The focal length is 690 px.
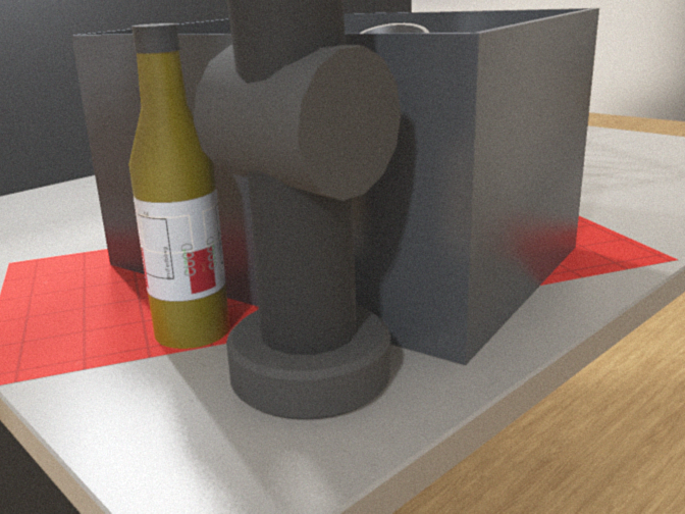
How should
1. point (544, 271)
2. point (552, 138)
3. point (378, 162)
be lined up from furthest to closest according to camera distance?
1. point (544, 271)
2. point (552, 138)
3. point (378, 162)

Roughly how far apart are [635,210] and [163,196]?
0.548 meters

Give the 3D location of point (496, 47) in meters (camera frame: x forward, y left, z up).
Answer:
(0.428, -0.094, 0.128)

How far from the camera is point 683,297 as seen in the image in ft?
7.400

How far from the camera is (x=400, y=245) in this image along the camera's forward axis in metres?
0.480

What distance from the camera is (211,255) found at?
50.2 cm

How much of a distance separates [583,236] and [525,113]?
0.261m

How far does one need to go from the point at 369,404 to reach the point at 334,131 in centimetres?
17.9

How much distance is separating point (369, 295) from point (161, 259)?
15.4 cm

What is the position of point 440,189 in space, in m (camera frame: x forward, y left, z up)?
(0.449, -0.063, 0.044)

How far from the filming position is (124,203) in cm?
63.4

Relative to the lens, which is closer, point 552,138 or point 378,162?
point 378,162

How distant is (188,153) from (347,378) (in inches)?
7.42

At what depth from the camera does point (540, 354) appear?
0.497m

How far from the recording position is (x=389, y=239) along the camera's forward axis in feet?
1.585

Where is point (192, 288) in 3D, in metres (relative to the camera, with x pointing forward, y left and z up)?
(0.499, 0.110, -0.023)

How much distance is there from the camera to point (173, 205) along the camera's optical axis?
0.474 m

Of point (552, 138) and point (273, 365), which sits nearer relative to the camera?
point (273, 365)

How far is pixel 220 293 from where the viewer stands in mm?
520

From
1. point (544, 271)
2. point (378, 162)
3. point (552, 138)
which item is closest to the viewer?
point (378, 162)

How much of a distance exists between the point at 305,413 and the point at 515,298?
214 millimetres

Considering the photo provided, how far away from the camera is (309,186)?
37.6 cm
